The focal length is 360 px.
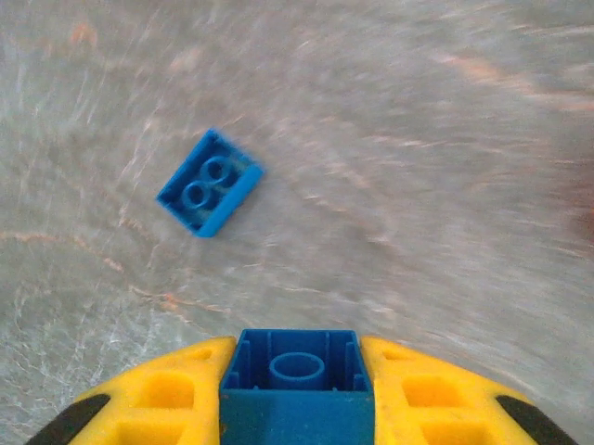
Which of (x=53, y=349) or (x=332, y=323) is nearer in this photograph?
(x=332, y=323)

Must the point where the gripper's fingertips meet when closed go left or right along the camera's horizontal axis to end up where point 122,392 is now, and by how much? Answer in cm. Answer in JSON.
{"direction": "left", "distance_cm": 3.3}

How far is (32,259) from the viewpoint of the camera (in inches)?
8.83

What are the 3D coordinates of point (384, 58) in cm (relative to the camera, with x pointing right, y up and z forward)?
(4.6, 8.8, 19.7)

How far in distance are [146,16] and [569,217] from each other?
265 millimetres

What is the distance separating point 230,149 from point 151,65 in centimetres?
8.9

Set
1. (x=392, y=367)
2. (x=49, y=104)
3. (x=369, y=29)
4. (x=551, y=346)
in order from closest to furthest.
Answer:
(x=392, y=367), (x=551, y=346), (x=369, y=29), (x=49, y=104)

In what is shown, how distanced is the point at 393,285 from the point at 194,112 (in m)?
0.149

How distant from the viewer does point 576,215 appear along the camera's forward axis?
0.175 meters

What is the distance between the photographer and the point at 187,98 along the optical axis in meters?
0.215

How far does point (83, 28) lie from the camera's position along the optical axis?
0.232m

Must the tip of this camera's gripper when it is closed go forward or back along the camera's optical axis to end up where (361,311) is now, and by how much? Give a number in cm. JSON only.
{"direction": "forward", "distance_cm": 9.5}

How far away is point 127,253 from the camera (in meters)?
0.214

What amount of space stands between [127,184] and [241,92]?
88 millimetres

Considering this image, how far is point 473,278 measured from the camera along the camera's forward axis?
181 mm

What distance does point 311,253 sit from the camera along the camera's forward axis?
195 millimetres

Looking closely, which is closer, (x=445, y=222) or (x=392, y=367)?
(x=392, y=367)

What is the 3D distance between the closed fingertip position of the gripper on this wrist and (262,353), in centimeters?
1.4

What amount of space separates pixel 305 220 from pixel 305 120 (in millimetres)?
55

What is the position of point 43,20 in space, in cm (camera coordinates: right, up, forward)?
(-17.0, 13.1, 23.7)

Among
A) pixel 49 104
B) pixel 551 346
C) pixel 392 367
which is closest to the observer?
pixel 392 367

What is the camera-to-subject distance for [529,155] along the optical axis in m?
0.181

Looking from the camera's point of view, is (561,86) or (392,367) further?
(561,86)

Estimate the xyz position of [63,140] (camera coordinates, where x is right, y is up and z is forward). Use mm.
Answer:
(-150, 50, 227)

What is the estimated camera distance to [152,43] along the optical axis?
222mm

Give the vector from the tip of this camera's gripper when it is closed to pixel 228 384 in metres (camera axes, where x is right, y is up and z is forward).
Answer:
(-0.016, -0.001, -0.014)

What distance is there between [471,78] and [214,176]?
144 mm
